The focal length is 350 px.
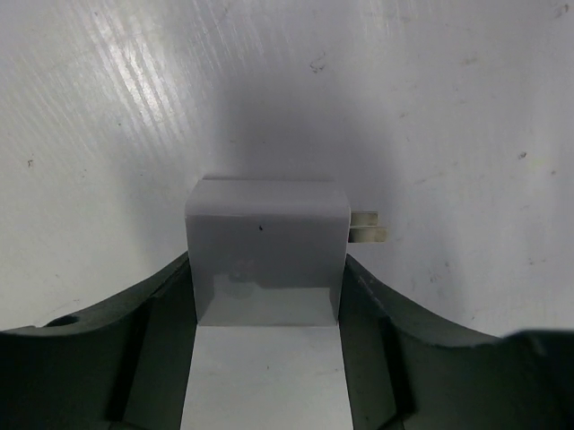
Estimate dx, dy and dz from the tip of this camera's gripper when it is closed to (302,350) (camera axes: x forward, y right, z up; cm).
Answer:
(3.2, 1.5, -5.1)

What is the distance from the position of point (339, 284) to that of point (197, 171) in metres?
0.069

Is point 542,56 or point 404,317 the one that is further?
point 542,56

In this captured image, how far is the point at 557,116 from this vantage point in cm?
12.8

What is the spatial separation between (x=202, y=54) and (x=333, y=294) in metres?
0.096

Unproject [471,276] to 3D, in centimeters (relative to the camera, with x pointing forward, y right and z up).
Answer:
(16.1, 8.6, -2.7)

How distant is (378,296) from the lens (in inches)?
3.70

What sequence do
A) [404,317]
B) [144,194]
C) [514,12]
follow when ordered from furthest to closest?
[144,194] → [514,12] → [404,317]

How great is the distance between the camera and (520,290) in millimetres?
165

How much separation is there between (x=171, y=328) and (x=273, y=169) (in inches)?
2.66

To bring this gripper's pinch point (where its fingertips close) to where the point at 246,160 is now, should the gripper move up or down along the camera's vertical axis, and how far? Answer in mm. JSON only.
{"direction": "up", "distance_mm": 39}

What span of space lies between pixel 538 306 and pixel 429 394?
0.152 meters

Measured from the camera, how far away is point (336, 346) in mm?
180

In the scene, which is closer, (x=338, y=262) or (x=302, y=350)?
(x=338, y=262)

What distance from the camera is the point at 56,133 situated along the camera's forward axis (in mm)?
128

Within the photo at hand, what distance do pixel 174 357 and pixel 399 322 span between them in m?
0.068

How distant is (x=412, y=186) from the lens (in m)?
0.140

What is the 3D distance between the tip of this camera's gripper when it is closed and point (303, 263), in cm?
2.8

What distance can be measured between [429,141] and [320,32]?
0.183ft

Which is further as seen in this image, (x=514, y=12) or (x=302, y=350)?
(x=302, y=350)

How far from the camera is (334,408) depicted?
20.3 cm

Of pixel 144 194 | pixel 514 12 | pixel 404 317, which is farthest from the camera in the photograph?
pixel 144 194

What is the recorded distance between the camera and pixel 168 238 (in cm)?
15.0

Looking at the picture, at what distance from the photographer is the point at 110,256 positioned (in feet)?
0.504

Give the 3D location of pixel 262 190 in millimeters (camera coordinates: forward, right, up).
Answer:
(126, -8, 10)

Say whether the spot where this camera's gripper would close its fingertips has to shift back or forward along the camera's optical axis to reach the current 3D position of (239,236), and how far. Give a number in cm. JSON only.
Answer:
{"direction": "back", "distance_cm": 3.1}

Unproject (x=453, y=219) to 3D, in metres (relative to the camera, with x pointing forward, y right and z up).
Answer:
(0.147, 0.071, -0.001)
